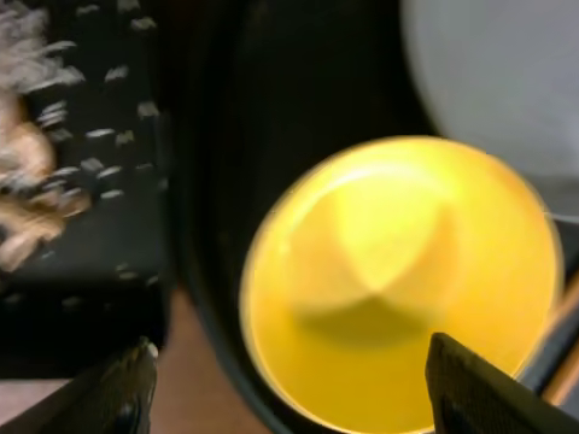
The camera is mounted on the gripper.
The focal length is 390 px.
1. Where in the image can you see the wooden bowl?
no wooden bowl visible
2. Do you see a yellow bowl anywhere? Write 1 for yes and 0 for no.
1
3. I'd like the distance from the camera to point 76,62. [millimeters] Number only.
161
